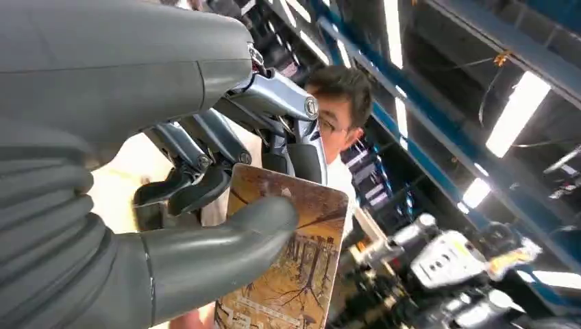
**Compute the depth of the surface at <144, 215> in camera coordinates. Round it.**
0.51 m.

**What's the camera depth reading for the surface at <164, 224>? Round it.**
0.54 m.

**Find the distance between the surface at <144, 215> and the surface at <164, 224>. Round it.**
0.04 m.

